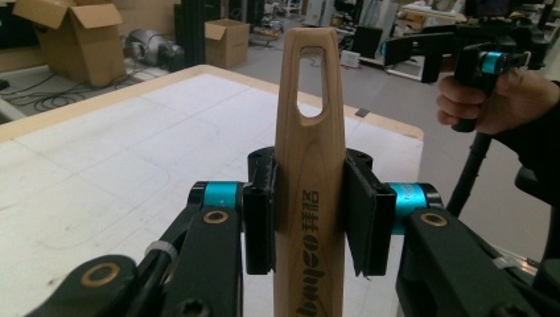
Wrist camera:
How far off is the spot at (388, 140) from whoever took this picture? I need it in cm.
~51.3 cm

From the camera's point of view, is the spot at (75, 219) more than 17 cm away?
yes

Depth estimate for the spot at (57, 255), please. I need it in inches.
~10.0 in

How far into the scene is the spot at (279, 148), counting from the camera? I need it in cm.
~8.3 cm

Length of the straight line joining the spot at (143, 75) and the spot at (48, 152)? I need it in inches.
~83.5 in

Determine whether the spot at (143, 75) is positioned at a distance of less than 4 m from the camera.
yes

